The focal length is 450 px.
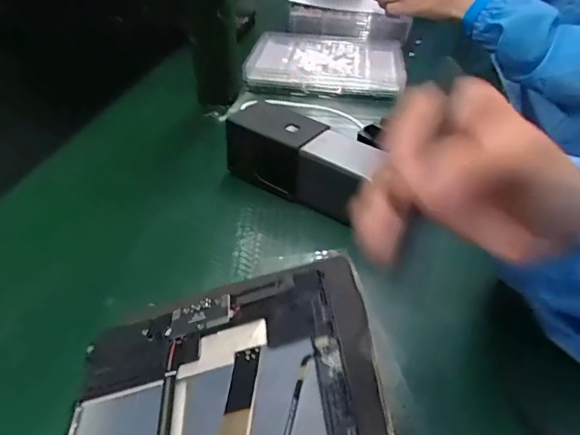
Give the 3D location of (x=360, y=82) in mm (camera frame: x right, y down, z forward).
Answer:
(91, -174, 587)

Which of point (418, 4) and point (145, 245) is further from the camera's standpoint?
point (418, 4)

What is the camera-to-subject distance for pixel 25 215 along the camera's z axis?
38.7 cm

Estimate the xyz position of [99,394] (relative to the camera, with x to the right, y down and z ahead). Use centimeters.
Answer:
(-10.4, 9.7, 24.9)

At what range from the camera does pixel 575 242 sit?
0.204 m

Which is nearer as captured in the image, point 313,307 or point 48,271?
point 313,307

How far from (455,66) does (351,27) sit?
0.177 m

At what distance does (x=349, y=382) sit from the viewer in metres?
0.210

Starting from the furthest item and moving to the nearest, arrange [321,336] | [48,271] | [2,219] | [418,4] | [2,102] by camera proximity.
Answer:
[2,102] > [418,4] > [2,219] > [48,271] > [321,336]

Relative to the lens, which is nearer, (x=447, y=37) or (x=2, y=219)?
(x=2, y=219)

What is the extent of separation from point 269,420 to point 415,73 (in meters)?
0.671

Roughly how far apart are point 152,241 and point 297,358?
0.196m

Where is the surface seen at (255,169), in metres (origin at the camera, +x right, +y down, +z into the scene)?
(-0.032, -0.045, 0.425)

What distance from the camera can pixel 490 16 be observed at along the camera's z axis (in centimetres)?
63.0

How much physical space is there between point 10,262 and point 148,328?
0.155 m

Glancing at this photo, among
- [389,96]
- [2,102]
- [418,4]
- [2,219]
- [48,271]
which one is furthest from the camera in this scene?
[2,102]

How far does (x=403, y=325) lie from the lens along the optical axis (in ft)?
0.986

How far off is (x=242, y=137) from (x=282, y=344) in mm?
233

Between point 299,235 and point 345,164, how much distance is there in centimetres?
7.0

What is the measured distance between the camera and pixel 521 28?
616 mm

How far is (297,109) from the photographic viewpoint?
1.662 ft

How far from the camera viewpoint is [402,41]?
71.8 cm

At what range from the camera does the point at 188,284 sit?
0.334 metres
